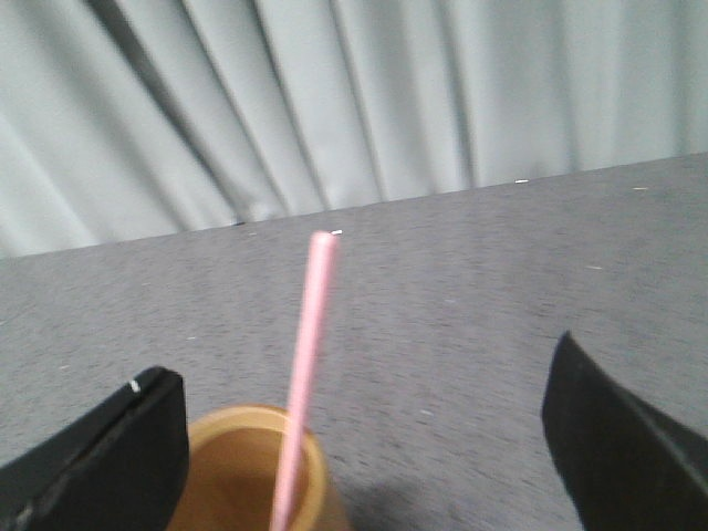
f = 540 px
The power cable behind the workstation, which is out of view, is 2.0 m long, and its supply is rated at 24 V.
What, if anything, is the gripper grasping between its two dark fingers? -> The gripper does not appear to be grasping anything.
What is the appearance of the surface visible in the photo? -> Grey with scattered pale specks
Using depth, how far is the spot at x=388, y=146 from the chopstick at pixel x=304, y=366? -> roughly 40.6 centimeters
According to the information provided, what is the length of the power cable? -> The power cable is 2.0 m long.
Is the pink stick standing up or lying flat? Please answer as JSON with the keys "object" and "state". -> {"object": "pink stick", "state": "standing up"}
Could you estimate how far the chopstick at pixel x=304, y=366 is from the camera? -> roughly 24.2 centimeters
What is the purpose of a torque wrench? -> A torque wrench is used to tighten a fastener to a specified torque.
